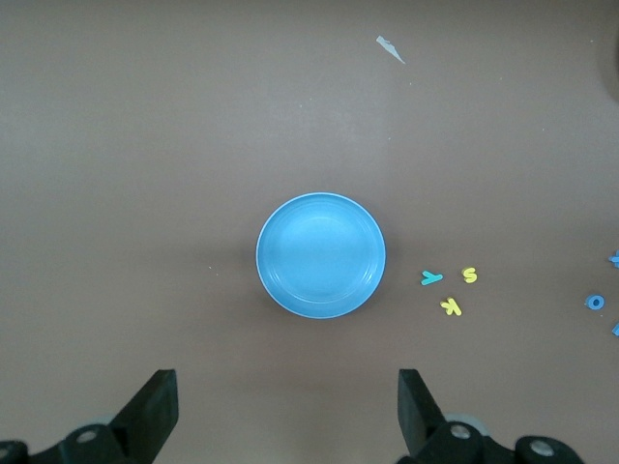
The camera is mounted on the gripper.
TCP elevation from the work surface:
43 cm
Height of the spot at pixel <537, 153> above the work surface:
0 cm
